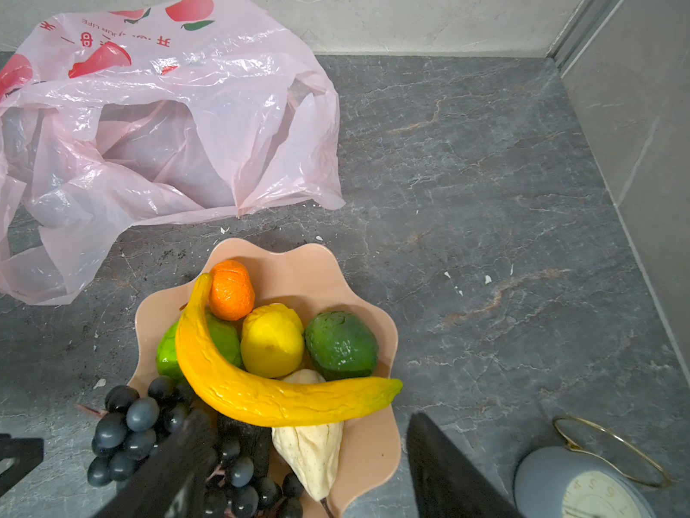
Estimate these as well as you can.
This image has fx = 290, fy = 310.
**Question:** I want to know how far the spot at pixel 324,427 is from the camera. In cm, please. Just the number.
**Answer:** 22.6

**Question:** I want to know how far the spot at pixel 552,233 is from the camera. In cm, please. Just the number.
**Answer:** 40.7

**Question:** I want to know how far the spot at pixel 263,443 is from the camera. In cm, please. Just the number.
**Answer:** 23.4

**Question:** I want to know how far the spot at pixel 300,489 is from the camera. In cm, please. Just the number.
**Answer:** 23.5

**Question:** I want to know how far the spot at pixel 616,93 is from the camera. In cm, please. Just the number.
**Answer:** 49.9

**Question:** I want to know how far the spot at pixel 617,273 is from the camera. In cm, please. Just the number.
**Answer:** 39.2

